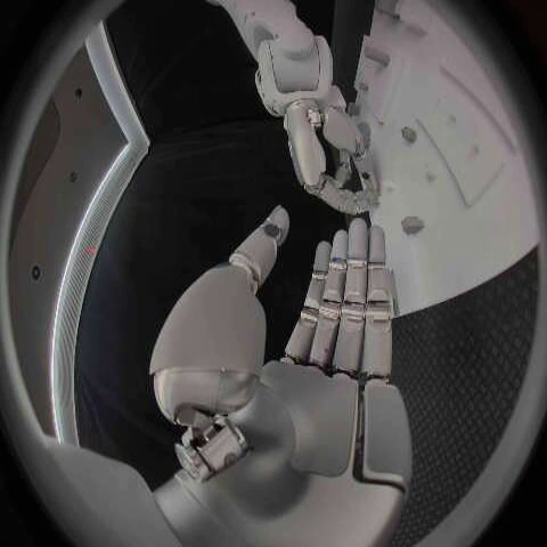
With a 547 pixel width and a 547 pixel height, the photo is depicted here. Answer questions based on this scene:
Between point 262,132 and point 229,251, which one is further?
point 262,132

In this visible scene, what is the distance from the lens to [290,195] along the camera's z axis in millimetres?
731

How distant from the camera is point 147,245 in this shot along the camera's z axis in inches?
22.89

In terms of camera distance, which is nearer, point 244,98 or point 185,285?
point 185,285

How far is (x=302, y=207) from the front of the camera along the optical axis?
72.0cm

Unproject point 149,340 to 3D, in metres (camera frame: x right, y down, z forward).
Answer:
(-0.495, 0.206, 0.484)

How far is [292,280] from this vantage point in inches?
24.23

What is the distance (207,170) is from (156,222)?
0.340 m

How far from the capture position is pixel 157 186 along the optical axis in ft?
2.203

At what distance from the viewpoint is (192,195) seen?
0.671 meters

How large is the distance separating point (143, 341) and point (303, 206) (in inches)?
33.39

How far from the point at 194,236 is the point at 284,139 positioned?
0.719 metres

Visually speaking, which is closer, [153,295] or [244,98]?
[153,295]

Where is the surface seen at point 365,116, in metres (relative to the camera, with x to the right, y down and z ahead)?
(0.172, -0.244, 0.218)

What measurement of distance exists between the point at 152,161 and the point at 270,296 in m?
1.005

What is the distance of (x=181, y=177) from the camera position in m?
0.699

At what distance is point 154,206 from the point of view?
25.05 inches

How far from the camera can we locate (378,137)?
0.625 ft

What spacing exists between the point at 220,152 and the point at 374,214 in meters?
0.867

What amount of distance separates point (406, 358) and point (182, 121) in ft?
4.358

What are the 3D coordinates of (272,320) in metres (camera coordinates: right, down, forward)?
(-0.012, 0.135, 0.567)
